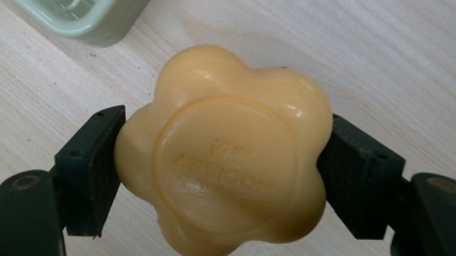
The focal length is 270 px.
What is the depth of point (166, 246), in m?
0.174
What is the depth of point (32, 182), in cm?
6.5
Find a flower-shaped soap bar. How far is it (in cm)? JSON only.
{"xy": [220, 146], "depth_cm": 6.9}
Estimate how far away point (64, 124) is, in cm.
17.2
